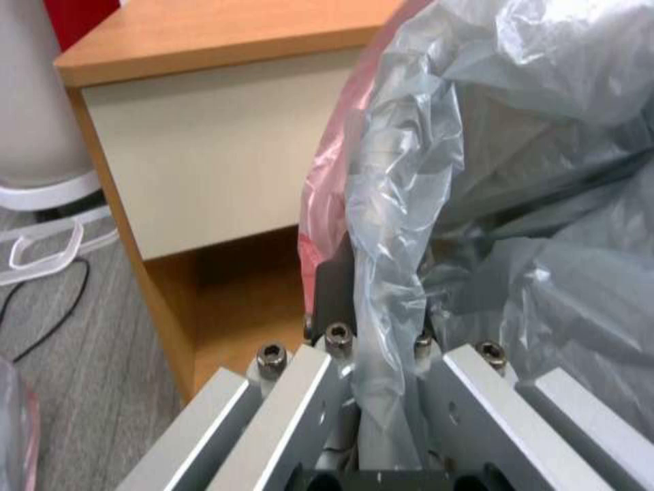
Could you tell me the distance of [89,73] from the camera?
0.267 metres

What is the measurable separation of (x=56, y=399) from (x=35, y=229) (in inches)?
18.73

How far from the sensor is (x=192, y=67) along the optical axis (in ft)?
0.924

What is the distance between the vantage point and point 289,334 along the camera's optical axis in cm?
56.4

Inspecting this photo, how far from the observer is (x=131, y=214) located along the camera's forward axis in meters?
0.343

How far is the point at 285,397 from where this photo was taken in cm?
7.7

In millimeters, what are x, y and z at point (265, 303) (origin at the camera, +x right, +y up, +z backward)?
(-114, -78, -608)

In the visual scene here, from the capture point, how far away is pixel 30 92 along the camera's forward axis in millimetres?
735

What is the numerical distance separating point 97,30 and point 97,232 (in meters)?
0.663

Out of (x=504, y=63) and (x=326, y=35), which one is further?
(x=326, y=35)

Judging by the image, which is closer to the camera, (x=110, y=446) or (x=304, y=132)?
(x=304, y=132)

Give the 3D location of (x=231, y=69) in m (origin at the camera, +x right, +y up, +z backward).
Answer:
(-0.086, 0.118, -0.296)

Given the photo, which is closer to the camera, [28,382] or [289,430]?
[289,430]

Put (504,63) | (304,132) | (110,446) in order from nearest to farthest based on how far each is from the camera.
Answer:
(504,63)
(304,132)
(110,446)

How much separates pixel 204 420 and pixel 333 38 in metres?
0.282

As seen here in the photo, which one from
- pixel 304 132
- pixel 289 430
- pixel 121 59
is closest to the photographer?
pixel 289 430

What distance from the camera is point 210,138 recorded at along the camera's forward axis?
32.2 centimetres

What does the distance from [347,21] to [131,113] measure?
207 mm

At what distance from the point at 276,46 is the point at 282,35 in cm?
1.1

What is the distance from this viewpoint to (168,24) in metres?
0.341

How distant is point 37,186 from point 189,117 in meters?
0.817

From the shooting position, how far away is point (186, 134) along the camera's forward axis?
315 mm

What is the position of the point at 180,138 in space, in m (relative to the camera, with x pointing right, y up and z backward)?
(-0.141, 0.077, -0.316)
